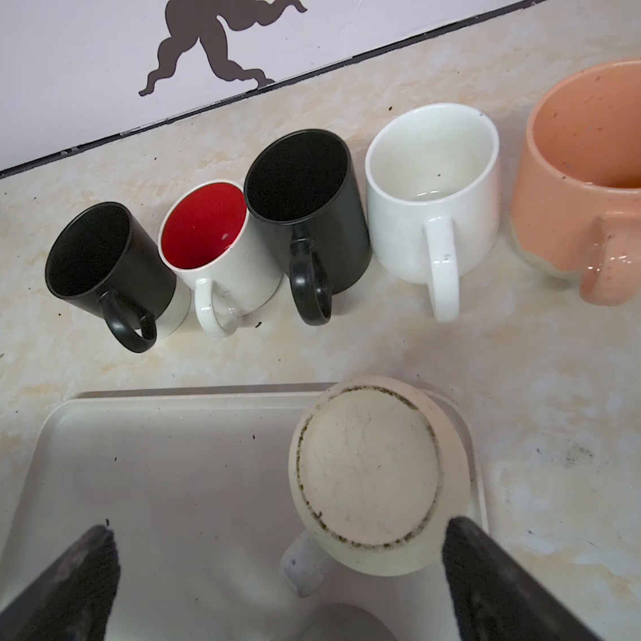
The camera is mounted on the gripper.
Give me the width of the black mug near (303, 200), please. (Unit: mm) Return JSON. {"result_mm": 71}
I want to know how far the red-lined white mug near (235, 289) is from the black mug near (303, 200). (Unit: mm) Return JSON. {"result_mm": 91}
